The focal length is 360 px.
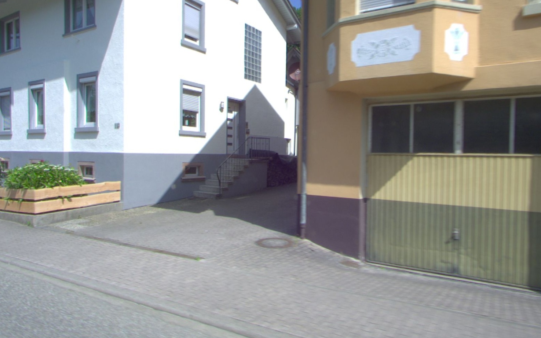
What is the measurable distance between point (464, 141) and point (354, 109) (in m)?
1.91

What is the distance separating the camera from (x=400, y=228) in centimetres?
631

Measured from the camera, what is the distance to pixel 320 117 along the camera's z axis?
6.88 metres

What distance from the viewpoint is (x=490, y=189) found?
5.58m

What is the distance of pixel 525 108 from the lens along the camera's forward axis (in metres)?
5.27

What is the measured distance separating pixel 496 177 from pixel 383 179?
5.87 ft

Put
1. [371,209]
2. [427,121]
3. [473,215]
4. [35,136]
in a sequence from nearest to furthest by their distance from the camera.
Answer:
[473,215], [427,121], [371,209], [35,136]

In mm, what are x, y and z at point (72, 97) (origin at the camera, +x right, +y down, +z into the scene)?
(-6575, -2285, 12194)

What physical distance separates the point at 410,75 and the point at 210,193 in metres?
8.45

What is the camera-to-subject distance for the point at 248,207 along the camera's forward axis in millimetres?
10851

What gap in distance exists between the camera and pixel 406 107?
6.23m

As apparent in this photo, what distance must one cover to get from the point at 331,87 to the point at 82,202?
283 inches

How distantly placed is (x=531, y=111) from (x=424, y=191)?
1947 mm

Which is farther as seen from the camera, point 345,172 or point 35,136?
point 35,136

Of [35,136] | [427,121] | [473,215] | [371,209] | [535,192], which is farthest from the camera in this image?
[35,136]

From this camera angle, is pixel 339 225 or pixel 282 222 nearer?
pixel 339 225

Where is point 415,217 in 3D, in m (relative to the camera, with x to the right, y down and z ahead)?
(2.52, 0.81, 6.19)

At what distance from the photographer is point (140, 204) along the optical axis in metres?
11.1

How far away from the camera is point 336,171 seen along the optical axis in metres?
6.76

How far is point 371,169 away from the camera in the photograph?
6624 mm

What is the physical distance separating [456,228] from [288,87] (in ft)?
46.7

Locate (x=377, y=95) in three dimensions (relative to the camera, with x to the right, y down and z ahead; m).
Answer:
(1.89, -1.25, 6.24)

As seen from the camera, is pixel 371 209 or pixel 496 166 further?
pixel 371 209
